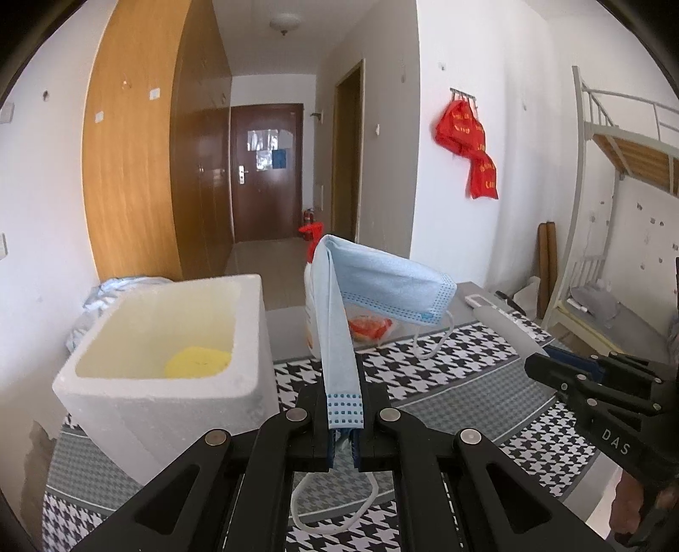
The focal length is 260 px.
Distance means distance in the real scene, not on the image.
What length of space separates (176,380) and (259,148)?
377.2 cm

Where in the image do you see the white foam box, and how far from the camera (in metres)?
[169, 387], 0.124 metres

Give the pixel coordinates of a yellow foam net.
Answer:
(197, 362)

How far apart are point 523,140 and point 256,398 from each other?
7.099 feet

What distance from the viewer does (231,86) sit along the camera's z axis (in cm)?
251.9

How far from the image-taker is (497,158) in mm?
1315

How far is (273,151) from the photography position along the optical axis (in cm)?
316.8

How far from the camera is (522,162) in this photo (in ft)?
4.531

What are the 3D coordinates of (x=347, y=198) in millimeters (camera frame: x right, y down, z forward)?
(62, -1046, 2685)

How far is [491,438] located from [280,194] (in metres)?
3.776

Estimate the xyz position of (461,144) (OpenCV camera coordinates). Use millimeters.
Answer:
(647, -820, 1136)

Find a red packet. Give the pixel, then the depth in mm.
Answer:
(369, 327), 436 mm

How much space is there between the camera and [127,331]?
204 millimetres

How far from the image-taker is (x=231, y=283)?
0.257 meters

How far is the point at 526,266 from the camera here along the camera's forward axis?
1.850 metres

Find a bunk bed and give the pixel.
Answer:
[639, 160]

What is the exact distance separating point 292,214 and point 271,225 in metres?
0.345

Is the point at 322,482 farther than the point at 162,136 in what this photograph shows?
No

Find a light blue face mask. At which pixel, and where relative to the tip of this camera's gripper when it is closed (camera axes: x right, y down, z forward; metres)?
[373, 293], offset (0.019, -0.036, 0.022)

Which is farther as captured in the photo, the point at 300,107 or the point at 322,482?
the point at 300,107

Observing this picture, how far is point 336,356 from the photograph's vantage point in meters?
0.090
